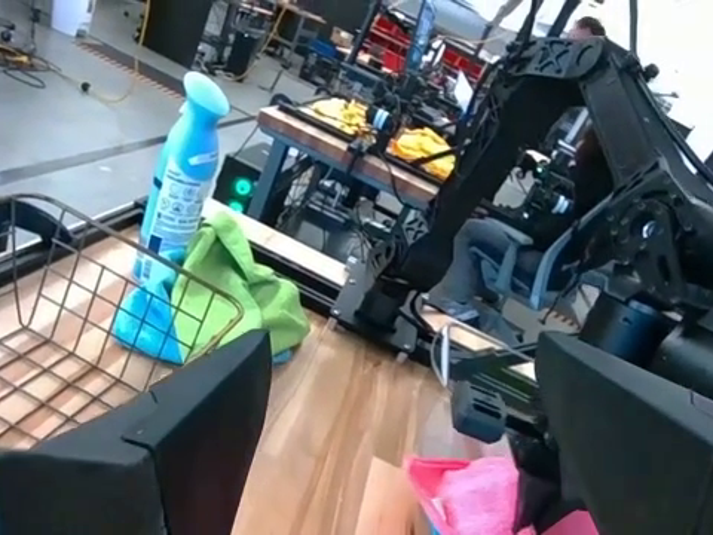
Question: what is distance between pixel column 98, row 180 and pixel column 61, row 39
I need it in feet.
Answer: 9.6

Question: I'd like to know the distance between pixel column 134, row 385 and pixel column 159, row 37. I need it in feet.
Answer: 17.9

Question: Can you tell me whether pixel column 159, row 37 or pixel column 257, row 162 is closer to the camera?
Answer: pixel column 257, row 162

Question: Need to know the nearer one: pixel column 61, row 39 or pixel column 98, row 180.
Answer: pixel column 98, row 180

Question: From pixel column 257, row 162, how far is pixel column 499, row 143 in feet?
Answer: 6.1

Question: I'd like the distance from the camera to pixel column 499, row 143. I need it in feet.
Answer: 1.7

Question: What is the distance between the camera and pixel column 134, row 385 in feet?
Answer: 1.5

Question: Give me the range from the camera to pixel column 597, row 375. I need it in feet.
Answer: 0.3

